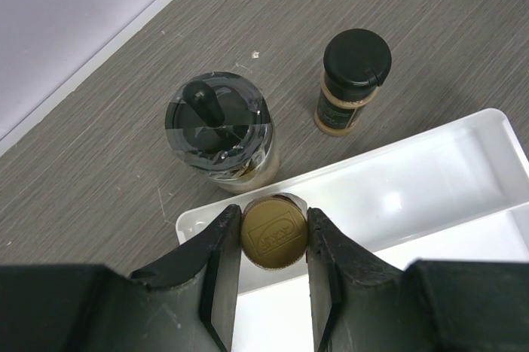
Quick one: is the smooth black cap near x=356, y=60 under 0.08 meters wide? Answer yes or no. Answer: yes
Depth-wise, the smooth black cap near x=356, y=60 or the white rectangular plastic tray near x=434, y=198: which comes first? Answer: smooth black cap
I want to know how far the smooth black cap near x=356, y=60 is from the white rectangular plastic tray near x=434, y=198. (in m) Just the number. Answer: 0.150
